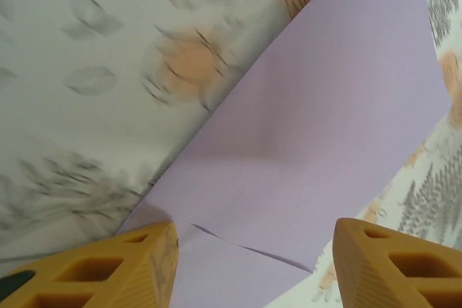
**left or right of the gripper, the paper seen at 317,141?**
right

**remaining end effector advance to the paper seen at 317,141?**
2.8 centimeters

